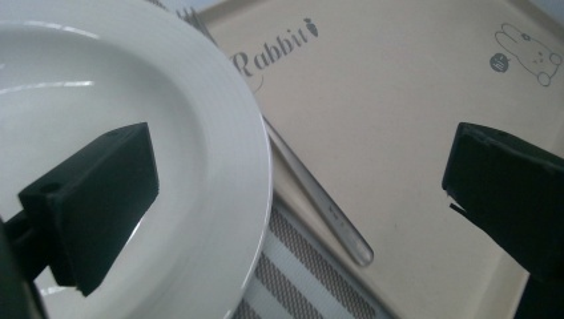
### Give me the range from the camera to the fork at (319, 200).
approx. 0.171 m

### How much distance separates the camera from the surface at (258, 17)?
approx. 0.224 m

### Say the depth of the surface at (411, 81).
approx. 0.233 m

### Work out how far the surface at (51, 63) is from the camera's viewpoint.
approx. 0.152 m

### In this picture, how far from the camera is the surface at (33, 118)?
approx. 0.146 m

